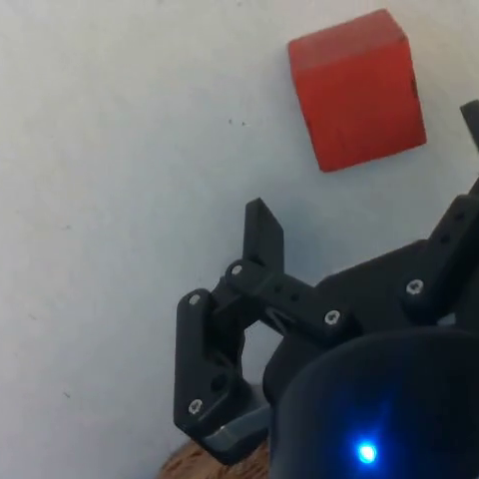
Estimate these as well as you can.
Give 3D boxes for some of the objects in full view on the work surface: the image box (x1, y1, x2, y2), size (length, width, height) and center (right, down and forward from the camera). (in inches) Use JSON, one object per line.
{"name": "red cube", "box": [288, 10, 426, 172], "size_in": [1.9, 1.9, 2.1], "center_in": [2.0, -2.7, 10.8]}

